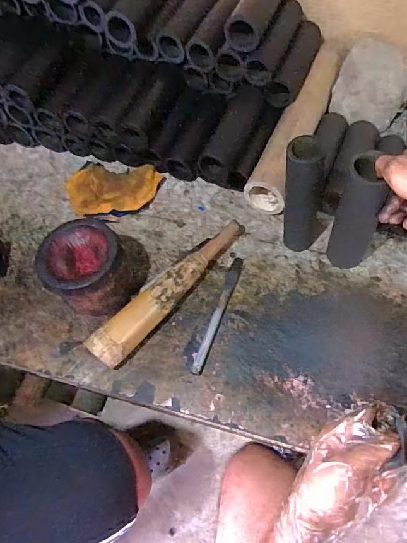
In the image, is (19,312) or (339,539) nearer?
(339,539)

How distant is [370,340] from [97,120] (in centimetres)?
56.7

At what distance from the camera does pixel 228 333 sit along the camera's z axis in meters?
0.516

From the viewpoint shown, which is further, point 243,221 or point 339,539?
point 243,221

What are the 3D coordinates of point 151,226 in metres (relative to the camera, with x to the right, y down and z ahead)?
(-0.079, -0.071, 0.639)

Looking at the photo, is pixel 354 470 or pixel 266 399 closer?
pixel 354 470

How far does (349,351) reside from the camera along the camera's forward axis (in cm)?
48.2

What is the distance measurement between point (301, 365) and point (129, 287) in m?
0.260

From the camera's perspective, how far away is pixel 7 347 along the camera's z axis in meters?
0.554

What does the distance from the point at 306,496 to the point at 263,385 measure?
0.143m

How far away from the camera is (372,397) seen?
0.446 m

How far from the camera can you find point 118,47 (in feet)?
2.350

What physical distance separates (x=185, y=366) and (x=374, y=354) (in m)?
0.255

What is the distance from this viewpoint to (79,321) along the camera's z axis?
0.557m

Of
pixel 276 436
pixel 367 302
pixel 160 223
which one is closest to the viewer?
pixel 276 436

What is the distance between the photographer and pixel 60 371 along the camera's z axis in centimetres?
52.5

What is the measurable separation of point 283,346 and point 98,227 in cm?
29.8

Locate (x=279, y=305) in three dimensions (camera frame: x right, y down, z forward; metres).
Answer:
(0.116, 0.052, 0.530)

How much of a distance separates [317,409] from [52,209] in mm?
538

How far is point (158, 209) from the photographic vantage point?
0.659 metres

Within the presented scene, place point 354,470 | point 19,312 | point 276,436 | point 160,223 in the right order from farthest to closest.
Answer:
point 160,223 → point 19,312 → point 276,436 → point 354,470

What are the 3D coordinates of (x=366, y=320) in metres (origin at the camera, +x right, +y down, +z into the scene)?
(0.234, 0.071, 0.498)

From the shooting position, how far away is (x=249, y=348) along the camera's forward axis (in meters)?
0.501
